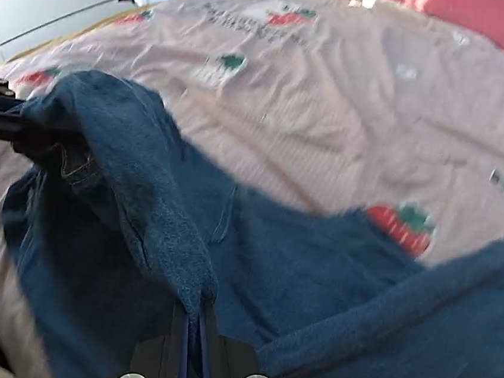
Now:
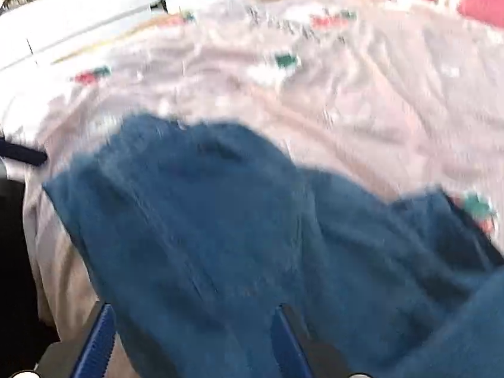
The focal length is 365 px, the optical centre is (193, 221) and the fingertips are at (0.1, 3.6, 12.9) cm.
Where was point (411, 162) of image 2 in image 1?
[346, 171]
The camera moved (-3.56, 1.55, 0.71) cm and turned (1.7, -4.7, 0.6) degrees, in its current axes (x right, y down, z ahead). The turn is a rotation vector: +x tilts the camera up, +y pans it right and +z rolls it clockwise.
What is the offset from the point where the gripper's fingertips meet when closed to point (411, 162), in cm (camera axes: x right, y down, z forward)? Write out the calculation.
In image 1: (346, 171)
Lens distortion: too large to triangulate
Depth ≈ 27.2 cm
Right of the camera ≈ 18.9 cm
Down from the camera ≈ -5.1 cm
From the fingertips = (right, down, depth) - fingertips = (18.9, -5.1, 27.2) - (0.1, 3.6, 12.9) = (18.8, -8.7, 14.3) cm
If I closed now, would that point be between the fingertips? no
